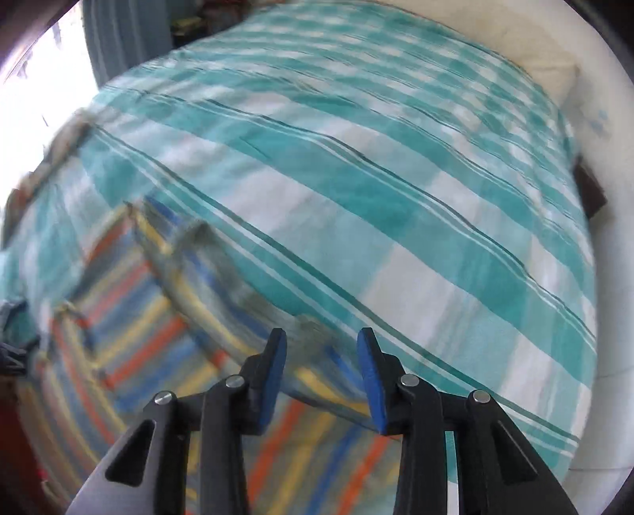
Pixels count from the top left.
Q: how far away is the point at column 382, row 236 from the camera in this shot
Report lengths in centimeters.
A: About 23.1 cm
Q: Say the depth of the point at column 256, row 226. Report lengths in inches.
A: About 8.8 in
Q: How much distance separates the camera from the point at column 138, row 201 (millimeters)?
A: About 234 mm
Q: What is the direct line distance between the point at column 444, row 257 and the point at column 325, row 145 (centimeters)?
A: About 19.9 cm
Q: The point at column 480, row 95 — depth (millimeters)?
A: About 488 mm
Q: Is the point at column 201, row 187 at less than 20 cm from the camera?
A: Nope
